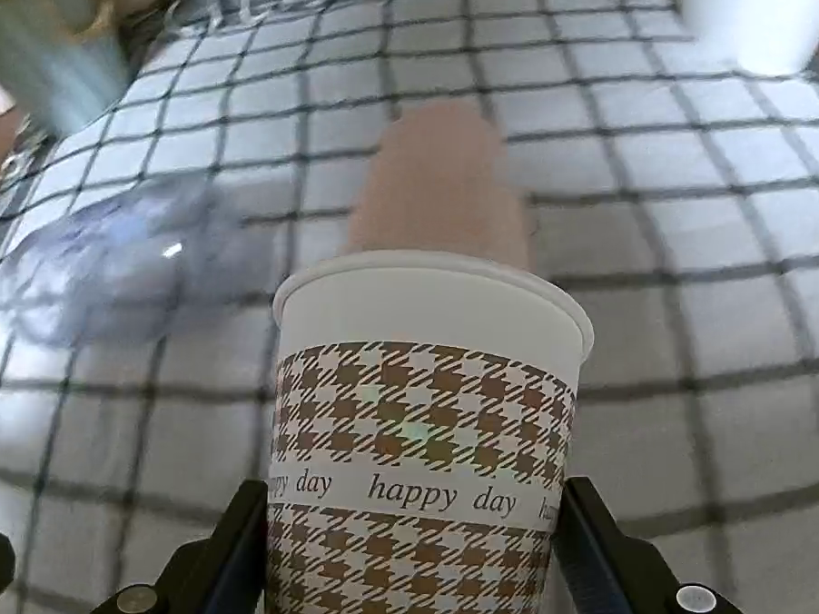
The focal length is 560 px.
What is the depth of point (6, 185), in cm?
38.5
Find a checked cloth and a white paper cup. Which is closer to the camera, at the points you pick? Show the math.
Checked cloth: at (815, 412), depth ≈ 18.3 cm
White paper cup: at (420, 521), depth ≈ 8.6 cm
Compare the depths: 8.6 < 18.3
Closer: white paper cup
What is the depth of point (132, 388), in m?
0.245
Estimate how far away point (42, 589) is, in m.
0.196
